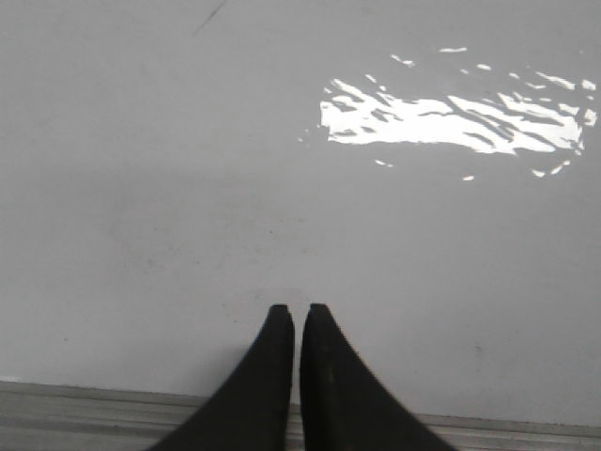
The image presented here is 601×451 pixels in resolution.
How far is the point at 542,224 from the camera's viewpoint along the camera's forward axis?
172 millimetres

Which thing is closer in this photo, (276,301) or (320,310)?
(320,310)

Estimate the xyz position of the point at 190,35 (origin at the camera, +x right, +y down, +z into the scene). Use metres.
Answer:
(-0.044, -0.067, 0.183)

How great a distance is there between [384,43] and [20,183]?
14.8 cm

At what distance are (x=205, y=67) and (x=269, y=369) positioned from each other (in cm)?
13.3

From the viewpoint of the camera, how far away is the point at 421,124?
0.18 metres

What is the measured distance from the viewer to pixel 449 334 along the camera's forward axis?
0.17 meters

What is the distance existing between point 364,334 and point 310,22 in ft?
0.40

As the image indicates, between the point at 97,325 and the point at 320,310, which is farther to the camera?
the point at 97,325

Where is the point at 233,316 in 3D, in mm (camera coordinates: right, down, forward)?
(-25, 40, 168)

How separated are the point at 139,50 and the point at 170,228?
7.1cm

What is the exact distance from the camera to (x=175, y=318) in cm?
16.8

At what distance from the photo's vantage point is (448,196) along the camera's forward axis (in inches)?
6.85

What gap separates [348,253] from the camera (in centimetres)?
17.1

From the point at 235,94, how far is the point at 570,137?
0.422 feet

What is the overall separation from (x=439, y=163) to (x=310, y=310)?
3.70 inches

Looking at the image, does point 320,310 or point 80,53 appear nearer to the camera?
point 320,310

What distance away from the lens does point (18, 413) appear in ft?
0.53

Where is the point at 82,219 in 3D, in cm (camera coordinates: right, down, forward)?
(-8.0, 0.5, 17.1)

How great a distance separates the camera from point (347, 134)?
177 millimetres

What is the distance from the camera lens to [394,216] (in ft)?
0.57
